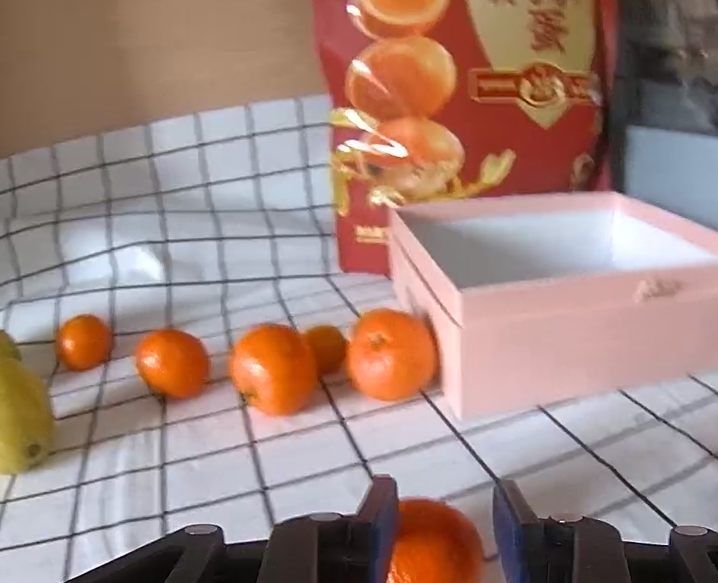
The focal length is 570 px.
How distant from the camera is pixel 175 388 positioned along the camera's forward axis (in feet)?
1.022

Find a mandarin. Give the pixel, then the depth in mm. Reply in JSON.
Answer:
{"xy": [422, 565], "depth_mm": 143}

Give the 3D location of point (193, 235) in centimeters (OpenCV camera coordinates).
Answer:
(-14.0, -4.9, 46.6)

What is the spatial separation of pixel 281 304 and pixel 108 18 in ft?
1.037

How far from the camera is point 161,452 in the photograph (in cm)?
27.6

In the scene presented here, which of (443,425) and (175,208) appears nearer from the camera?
(443,425)

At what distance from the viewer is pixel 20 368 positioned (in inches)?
10.83

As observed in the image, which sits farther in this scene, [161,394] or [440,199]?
[440,199]

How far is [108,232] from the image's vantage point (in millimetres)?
444

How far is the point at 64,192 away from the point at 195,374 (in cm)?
28.2

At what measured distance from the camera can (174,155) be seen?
1.630ft

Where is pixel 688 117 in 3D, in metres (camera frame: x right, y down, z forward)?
(0.313, -0.181, 0.471)

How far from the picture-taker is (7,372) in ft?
0.867

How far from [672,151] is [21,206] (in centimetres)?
59.4

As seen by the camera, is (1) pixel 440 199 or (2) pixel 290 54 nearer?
(1) pixel 440 199

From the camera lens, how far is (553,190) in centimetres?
46.0

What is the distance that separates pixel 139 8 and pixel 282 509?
452mm

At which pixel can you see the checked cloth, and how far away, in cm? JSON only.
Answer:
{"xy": [153, 463], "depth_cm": 26.8}

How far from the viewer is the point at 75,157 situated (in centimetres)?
47.3
